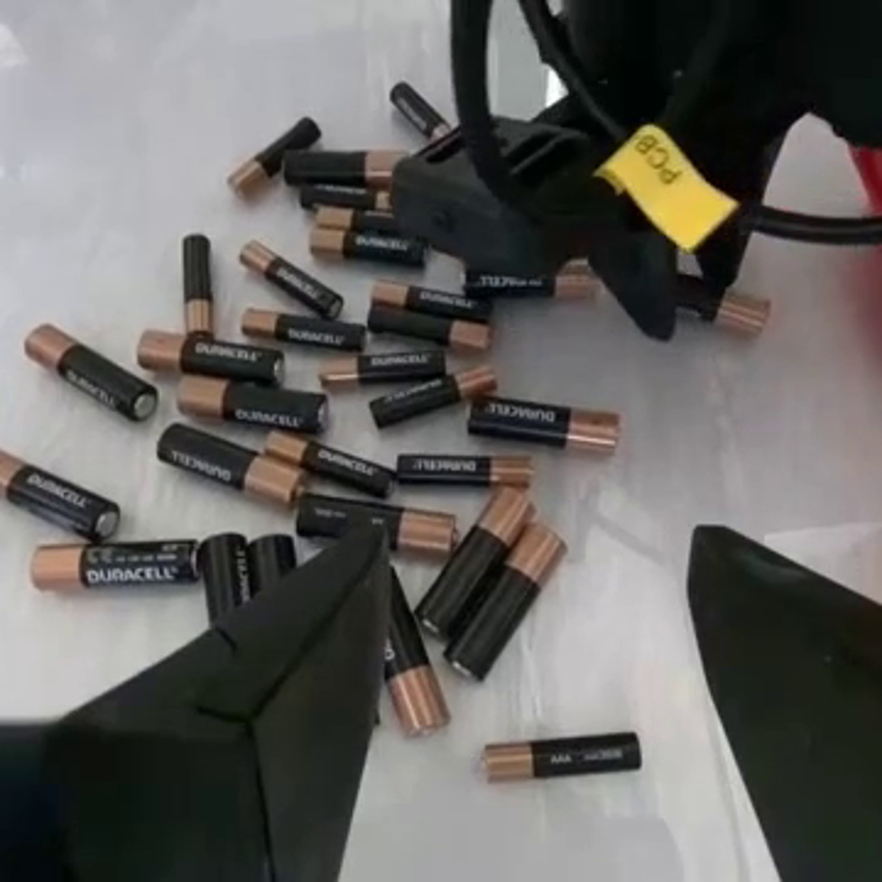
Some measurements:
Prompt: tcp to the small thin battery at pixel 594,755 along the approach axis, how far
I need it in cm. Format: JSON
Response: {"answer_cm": 7.7}

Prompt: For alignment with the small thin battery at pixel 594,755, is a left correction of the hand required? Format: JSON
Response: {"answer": false}

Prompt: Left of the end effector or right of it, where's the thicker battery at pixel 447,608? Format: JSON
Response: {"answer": "left"}

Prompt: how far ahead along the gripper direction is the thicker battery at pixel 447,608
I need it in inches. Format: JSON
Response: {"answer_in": 4.0}

